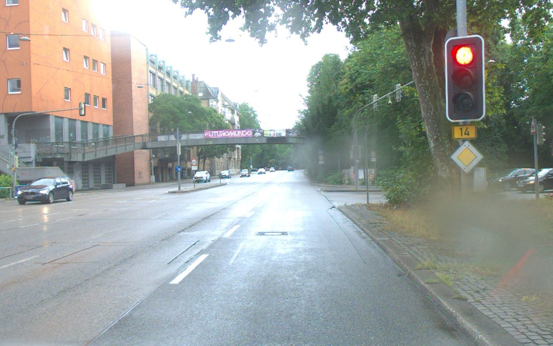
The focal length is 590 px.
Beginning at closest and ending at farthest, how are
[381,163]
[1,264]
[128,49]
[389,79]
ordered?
[1,264], [389,79], [381,163], [128,49]

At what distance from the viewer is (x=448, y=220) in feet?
49.6

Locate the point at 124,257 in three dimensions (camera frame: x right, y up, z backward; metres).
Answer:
(-2.71, -1.44, -10.68)

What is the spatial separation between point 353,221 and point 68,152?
4999 cm

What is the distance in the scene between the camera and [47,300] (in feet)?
23.3

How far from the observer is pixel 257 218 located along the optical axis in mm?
19320

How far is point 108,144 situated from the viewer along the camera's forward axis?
63655 mm

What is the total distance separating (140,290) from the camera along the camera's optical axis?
7.71 metres

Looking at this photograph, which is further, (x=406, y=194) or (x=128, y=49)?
(x=128, y=49)

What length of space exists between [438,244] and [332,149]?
52.0 m

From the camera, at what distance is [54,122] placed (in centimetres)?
5980

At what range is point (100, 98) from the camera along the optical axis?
69.8 meters

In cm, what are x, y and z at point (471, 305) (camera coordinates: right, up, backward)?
(211, -136, -630)

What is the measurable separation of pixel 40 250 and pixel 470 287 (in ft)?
28.4

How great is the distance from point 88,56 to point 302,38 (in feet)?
150

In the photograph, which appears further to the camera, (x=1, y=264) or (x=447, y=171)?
(x=447, y=171)

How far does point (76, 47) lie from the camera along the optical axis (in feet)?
211

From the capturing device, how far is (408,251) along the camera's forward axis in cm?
1017

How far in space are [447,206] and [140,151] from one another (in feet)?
213

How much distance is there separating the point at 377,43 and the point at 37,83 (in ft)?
107

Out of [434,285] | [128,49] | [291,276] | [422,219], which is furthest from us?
[128,49]

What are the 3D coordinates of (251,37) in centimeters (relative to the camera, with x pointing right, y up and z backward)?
(-107, 553, -2521)

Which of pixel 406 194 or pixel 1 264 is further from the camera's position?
pixel 406 194
